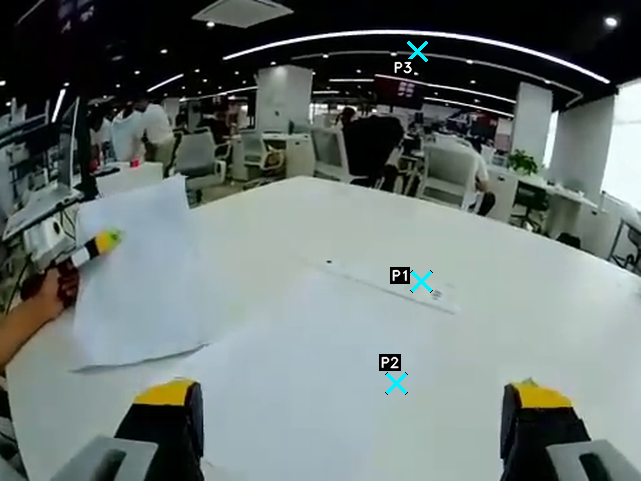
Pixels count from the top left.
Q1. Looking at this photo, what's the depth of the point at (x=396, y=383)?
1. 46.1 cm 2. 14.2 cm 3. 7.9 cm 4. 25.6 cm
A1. 4. 25.6 cm

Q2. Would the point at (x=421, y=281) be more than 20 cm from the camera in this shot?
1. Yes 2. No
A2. 1. Yes

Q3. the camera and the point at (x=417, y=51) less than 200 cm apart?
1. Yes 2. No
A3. 2. No

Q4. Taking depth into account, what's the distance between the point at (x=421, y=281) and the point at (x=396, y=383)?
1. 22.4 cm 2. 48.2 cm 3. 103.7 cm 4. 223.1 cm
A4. 1. 22.4 cm

